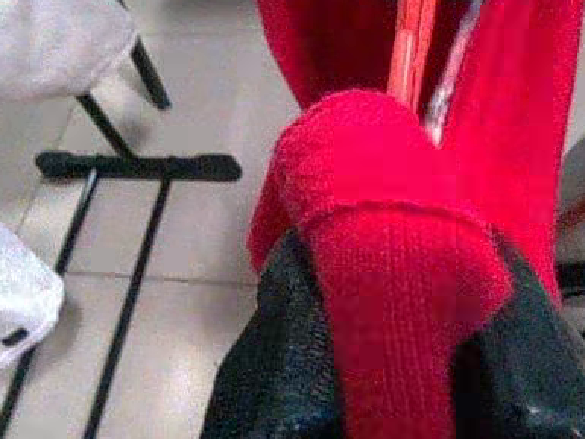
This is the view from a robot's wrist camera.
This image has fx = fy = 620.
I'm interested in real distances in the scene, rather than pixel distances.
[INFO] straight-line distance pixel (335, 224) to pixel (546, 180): 8 cm
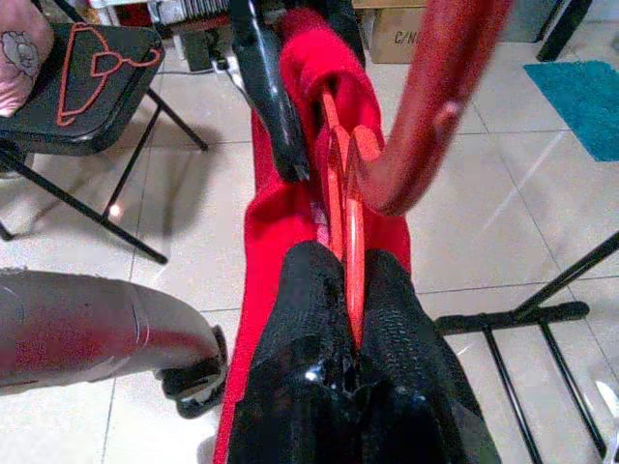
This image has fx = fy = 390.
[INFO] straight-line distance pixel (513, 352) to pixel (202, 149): 99 cm
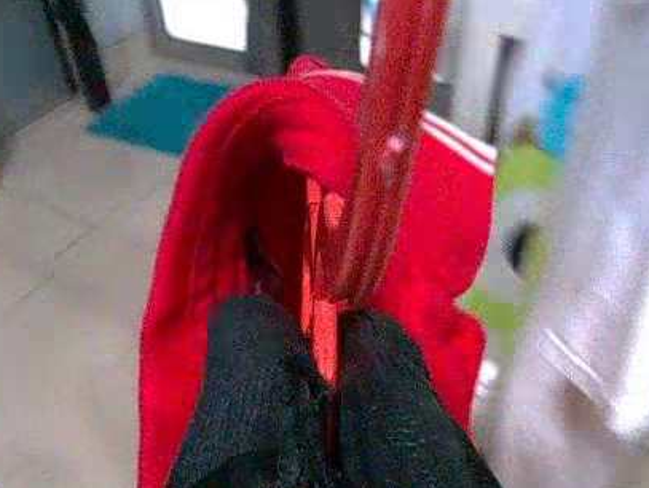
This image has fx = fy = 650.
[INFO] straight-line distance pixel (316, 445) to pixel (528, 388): 59 cm
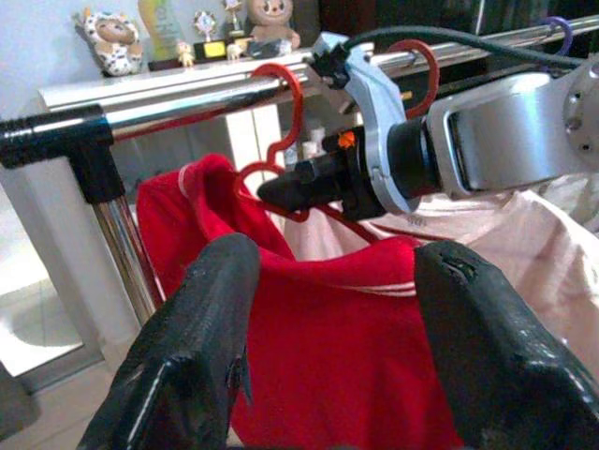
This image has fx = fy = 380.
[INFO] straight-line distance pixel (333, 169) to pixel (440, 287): 17 cm
